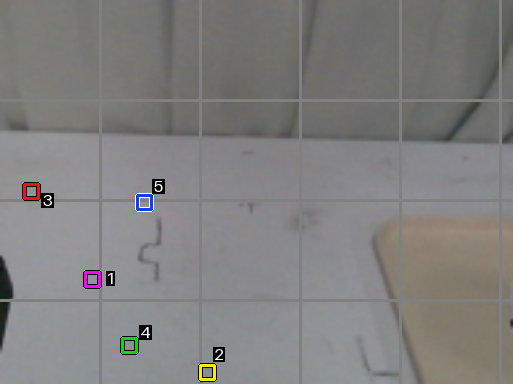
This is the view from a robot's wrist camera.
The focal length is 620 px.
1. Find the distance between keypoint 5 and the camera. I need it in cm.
52.5
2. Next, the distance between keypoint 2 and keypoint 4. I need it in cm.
5.3
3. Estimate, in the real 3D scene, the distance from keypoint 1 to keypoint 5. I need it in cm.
9.9
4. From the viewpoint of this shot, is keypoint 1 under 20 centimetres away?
no
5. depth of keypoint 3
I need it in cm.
52.5
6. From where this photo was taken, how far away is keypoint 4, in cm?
40.1
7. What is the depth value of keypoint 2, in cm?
39.1
